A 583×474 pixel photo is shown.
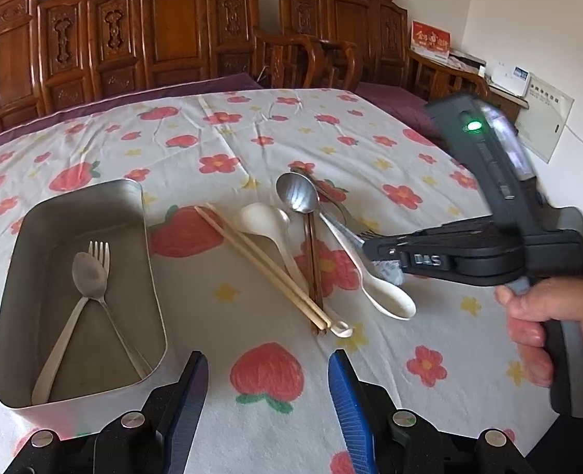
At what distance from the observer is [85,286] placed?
0.714ft

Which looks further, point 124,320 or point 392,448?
point 124,320

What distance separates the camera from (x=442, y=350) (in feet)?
0.75

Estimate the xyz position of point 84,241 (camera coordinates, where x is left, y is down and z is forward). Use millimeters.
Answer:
(208, -2, 273)

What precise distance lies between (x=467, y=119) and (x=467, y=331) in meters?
0.19

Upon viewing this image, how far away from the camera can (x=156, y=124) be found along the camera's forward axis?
508 mm

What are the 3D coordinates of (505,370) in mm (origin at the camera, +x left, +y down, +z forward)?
(-193, 109, 217)

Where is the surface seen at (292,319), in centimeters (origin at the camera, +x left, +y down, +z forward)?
(-0.1, 6.3, 23.8)

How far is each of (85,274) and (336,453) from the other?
0.759 ft

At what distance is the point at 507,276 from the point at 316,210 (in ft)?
0.75

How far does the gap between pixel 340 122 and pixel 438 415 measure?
52.3 cm

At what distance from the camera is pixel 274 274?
269 millimetres

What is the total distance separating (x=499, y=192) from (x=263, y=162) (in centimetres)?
32.3

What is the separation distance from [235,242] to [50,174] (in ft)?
1.10

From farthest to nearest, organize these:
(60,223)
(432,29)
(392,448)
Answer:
(432,29)
(60,223)
(392,448)

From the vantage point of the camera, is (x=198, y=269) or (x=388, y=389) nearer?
(x=388, y=389)

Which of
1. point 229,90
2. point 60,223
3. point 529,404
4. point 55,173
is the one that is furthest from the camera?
point 229,90

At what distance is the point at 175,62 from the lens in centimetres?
109.4

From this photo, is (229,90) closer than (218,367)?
No

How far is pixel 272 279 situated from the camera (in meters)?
0.26

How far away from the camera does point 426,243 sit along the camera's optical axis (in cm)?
18.0

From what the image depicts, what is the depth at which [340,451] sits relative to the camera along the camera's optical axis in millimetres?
164

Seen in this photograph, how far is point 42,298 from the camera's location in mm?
215
